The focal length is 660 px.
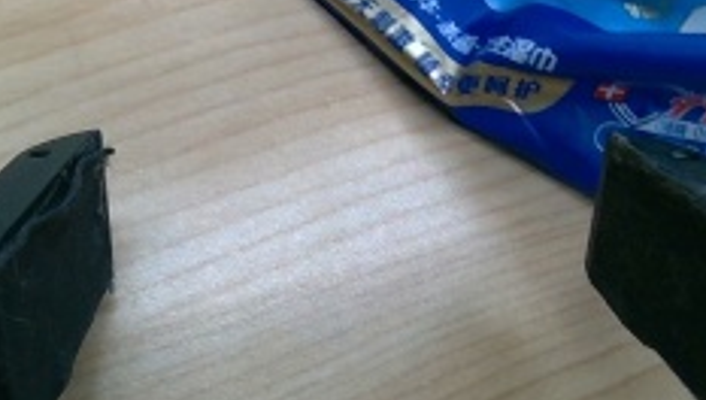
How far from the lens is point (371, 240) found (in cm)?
11.8

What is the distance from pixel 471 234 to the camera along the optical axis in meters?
0.12

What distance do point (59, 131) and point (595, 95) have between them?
0.10 m

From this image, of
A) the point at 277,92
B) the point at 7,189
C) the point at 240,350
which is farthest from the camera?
the point at 277,92

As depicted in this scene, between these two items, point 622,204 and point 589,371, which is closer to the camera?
point 622,204

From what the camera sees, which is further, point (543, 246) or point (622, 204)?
point (543, 246)

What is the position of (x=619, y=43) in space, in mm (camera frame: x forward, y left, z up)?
(116, -45, 27)

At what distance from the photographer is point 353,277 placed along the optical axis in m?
0.11

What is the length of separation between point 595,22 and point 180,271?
0.09 meters

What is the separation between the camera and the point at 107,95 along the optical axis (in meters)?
0.12

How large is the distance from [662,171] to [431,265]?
45 millimetres

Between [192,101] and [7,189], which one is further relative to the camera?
[192,101]

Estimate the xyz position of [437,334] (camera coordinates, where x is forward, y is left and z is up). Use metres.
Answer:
(0.113, -0.014, -0.022)

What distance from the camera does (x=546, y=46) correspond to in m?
0.12

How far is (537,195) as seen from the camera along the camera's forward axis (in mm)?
130

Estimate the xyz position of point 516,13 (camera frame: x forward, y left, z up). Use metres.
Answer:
(0.126, -0.031, 0.035)

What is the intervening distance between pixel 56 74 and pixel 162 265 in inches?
1.67

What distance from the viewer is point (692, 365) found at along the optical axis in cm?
8.0

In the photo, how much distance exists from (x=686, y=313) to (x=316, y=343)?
5.3 centimetres

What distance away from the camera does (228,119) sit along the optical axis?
121mm

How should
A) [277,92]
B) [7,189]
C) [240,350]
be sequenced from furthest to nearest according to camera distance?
[277,92], [240,350], [7,189]

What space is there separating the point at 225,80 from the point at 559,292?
72 millimetres

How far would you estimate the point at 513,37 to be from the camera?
121 mm
